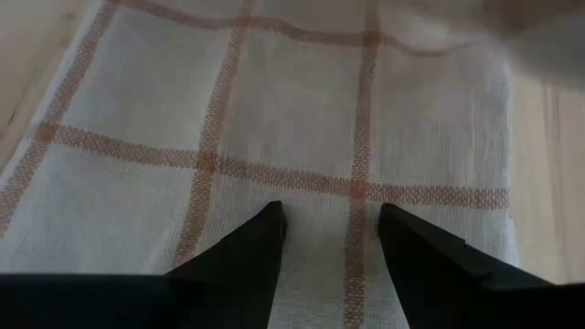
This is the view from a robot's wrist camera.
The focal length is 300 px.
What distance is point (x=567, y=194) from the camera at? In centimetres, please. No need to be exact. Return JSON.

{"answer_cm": 12}

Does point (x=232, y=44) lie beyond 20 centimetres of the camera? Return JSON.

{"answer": false}

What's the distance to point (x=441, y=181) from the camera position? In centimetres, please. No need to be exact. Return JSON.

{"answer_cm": 11}

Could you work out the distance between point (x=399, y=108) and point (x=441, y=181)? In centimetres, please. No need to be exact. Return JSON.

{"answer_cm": 3}

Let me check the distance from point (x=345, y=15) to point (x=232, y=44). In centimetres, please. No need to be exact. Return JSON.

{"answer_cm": 5}

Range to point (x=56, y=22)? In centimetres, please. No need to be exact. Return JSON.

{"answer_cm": 12}

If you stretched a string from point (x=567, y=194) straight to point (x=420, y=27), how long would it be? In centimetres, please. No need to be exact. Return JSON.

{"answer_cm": 9}

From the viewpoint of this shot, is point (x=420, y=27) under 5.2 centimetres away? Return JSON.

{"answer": false}

